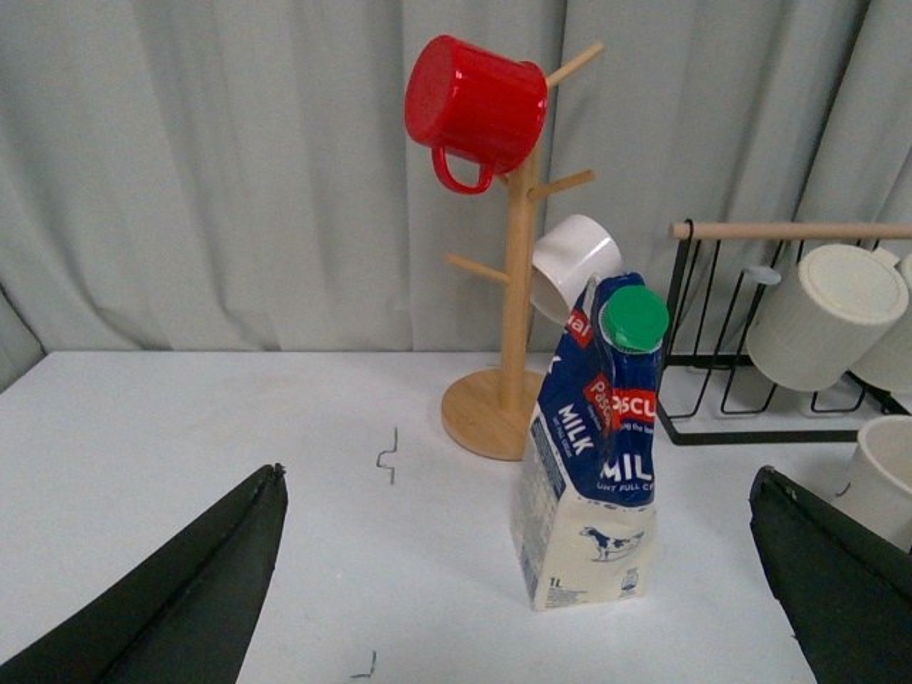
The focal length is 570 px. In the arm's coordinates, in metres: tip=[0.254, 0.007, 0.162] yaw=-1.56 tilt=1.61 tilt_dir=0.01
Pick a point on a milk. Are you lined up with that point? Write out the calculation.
Milk: pixel (592, 451)
Going straight down, the gripper lands: below the image
Error right in the image ≈ 0.067 m
Error up in the image ≈ 0.161 m
Image right, in the arm's axes = (cos(yaw), sin(yaw)) = (cos(-1.56), sin(-1.56)) = (0.011, -1.000)
Image up, in the arm's axes = (-sin(yaw), cos(yaw)) = (1.000, 0.011)
Move = error right * image right + error up * image up = 0.067 * (0.011, -1.000) + 0.161 * (1.000, 0.011) = (0.162, -0.065) m
New position = tip + move = (0.254, 0.007) + (0.162, -0.065) = (0.416, -0.058) m
Length of the move = sqrt(0.162^2 + (-0.065)^2) = 0.175 m
Lined up (within 0.02 m)? 0.175 >= 0.02, so no
